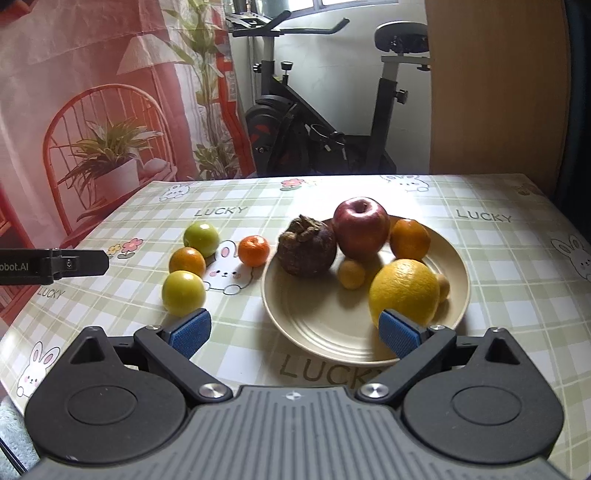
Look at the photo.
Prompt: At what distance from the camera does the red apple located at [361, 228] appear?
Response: 25.3 centimetres

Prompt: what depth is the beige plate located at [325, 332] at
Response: 22.3 centimetres

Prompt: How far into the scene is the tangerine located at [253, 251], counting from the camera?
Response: 29.9 centimetres

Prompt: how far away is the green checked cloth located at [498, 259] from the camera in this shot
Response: 25.3 centimetres

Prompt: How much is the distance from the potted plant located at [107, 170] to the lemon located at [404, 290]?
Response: 76.5 centimetres

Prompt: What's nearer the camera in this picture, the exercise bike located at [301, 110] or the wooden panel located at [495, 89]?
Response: the wooden panel

